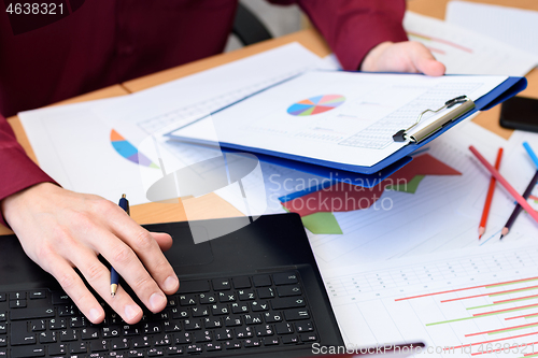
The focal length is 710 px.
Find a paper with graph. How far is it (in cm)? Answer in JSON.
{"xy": [336, 113], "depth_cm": 79.7}
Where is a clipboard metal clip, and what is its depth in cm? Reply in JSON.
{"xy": [436, 123], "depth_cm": 70.3}
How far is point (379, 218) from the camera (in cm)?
77.9
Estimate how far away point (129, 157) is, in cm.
85.0
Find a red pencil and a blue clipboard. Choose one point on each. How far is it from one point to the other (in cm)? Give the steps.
Red pencil: at (489, 198), depth ~ 79.5 cm
Blue clipboard: at (382, 165), depth ~ 66.0 cm
Difference across the image ~ 14.5 cm
Depth difference = 79.5 - 66.0 = 13.5 cm
Straight-line distance = sqrt(difference across the image**2 + depth difference**2) = sqrt(14.5**2 + 13.5**2) = 19.8 cm
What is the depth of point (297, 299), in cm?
66.8
